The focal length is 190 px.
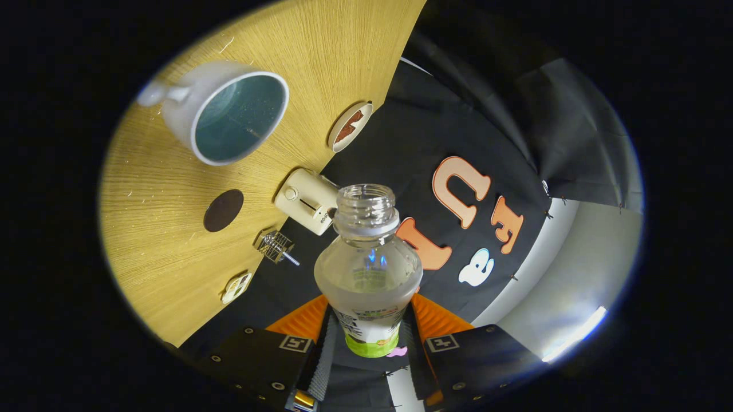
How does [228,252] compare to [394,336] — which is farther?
[228,252]

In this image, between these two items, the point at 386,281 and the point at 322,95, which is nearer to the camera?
the point at 386,281

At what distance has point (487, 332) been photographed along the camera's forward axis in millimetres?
61

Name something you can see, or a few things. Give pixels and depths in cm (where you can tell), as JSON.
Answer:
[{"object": "cup", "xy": [229, 111]}, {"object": "bottle", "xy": [367, 269], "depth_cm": 8.8}, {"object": "table", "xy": [166, 240]}]

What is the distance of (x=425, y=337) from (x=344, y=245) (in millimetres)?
72

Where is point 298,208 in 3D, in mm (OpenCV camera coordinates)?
(-175, -14, 422)

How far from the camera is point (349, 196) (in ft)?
0.276

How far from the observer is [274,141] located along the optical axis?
0.922 feet

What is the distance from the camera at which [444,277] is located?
81.9cm

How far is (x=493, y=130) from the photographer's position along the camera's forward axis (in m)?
0.853

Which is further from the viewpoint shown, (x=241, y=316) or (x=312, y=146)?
(x=241, y=316)

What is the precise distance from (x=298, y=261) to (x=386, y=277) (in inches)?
28.70

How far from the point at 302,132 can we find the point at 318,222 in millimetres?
243

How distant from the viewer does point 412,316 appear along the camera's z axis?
0.327 ft

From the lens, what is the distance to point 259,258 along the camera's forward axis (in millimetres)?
643

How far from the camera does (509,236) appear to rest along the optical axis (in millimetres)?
889

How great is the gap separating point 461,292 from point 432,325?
97.4 centimetres

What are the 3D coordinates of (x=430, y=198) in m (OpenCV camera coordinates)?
(0.261, -0.076, 0.800)
